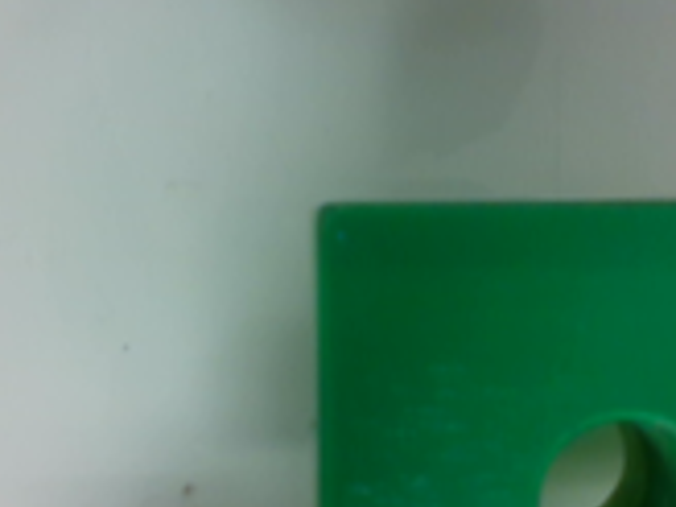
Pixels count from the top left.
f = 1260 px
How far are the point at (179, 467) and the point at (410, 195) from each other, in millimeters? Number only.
50
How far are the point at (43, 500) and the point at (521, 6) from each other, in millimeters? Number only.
96
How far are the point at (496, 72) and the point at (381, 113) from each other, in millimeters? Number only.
17
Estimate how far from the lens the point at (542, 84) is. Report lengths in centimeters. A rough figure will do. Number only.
18
